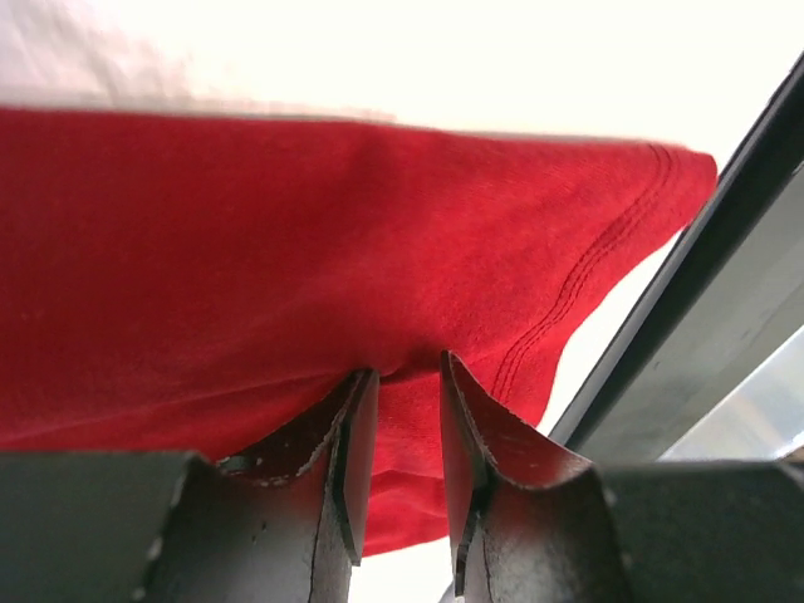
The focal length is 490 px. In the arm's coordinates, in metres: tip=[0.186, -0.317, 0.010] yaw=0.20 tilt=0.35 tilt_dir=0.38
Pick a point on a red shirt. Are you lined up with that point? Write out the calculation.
Red shirt: pixel (315, 239)
Going straight down, the gripper lands at: (402, 362)
Offset right in the picture ≈ -0.019 m
Offset up in the picture ≈ 0.052 m
Picture right, in the arm's axes = (cos(yaw), sin(yaw)) = (cos(0.20), sin(0.20)) = (0.980, 0.199)
Picture up, in the arm's axes = (-sin(yaw), cos(yaw)) = (-0.199, 0.980)
Move = offset right * picture right + offset up * picture up = -0.019 * (0.980, 0.199) + 0.052 * (-0.199, 0.980) = (-0.029, 0.047) m
Goal = tip + move = (0.186, -0.317) + (-0.029, 0.047) = (0.157, -0.270) m
Length of the move = sqrt((-0.029)^2 + 0.047^2) = 0.055 m
Lined up (within 0.02 m)? 0.055 >= 0.02, so no
